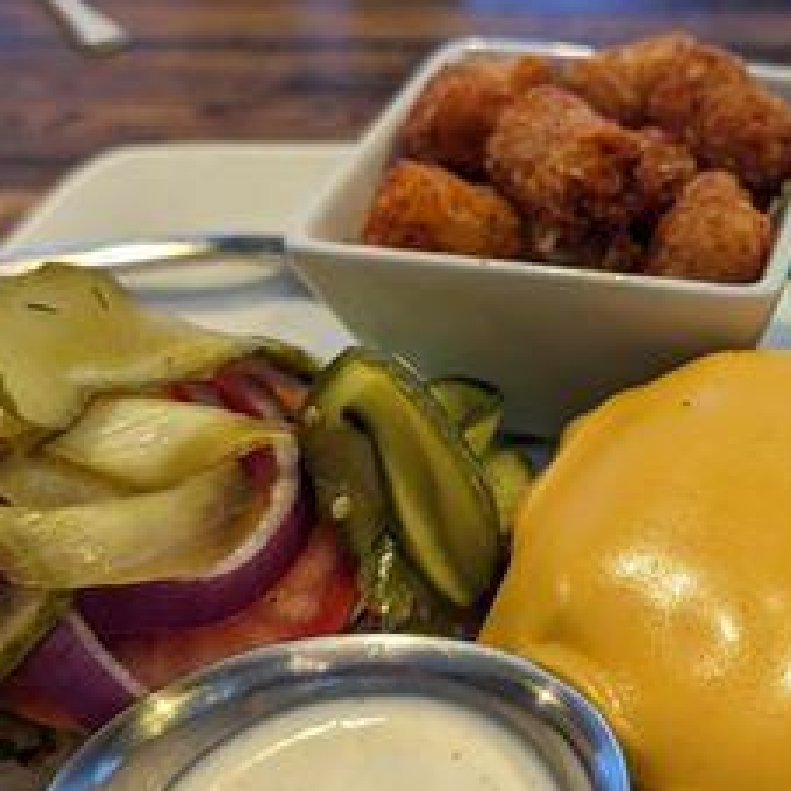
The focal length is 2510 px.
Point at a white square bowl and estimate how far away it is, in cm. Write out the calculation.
Position in the image: (526, 299)
Endpoints: (302, 278), (785, 271)
Size in pixels = sqrt((785 - 302)^2 + (278 - 271)^2) = 483 px
Physical size: about 8.9 cm
Depth = focal length * physical size / size in pixels = 2510 * 8.9 / 483 = 46.3 cm
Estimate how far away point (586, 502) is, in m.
0.400
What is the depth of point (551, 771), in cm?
36.9
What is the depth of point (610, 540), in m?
0.390
